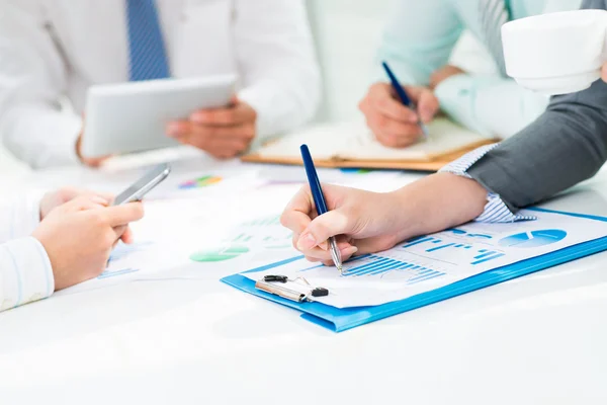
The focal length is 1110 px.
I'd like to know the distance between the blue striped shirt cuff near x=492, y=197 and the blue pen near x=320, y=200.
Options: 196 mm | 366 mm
196 mm
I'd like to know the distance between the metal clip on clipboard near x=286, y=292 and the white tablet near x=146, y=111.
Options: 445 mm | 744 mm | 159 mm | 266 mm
744 mm
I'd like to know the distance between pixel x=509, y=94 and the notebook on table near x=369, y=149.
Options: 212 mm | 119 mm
212 mm
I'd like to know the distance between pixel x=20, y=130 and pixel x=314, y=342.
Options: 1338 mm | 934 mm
1338 mm
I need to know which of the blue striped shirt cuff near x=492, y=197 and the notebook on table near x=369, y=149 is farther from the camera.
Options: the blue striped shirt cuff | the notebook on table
the notebook on table
